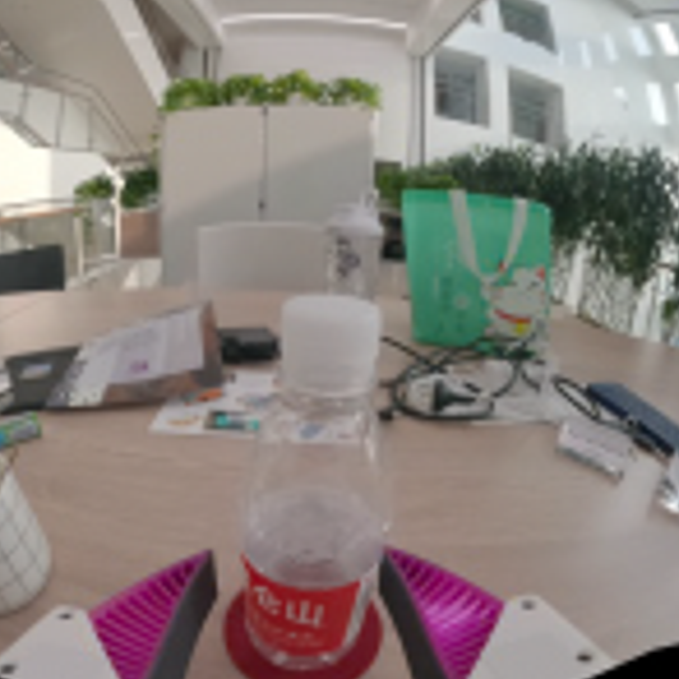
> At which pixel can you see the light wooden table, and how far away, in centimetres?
(173, 496), 26.8 centimeters
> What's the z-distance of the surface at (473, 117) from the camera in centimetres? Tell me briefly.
556.6 centimeters or so.
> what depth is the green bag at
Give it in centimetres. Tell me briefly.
About 57.9 centimeters from the camera.
